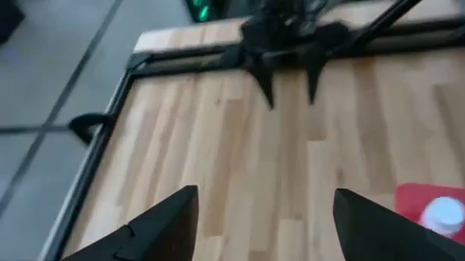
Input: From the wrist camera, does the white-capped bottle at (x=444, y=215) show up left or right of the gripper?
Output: right
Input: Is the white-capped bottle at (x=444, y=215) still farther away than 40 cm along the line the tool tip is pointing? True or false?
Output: false
